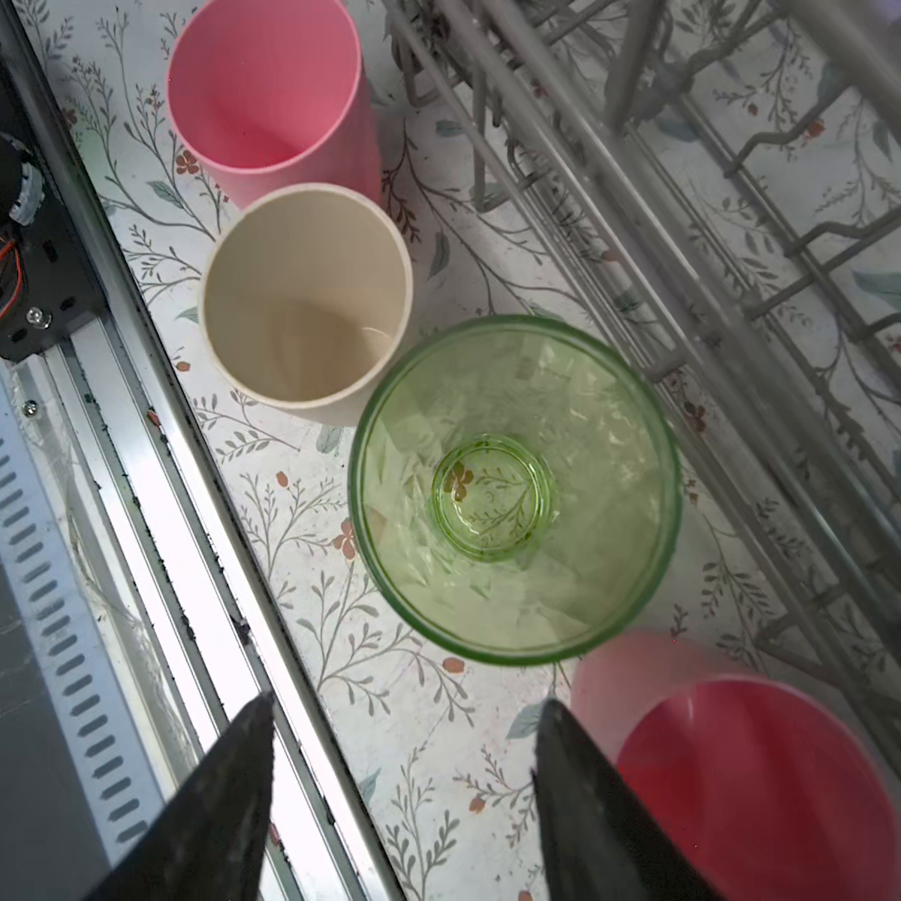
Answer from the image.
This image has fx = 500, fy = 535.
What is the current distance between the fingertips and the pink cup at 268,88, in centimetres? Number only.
25.4
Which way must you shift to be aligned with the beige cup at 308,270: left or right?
left
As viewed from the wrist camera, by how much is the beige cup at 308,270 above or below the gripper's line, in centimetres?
up: 5.1
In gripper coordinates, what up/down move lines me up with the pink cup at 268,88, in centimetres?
up: 12.0
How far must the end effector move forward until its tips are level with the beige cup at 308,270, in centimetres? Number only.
17.1
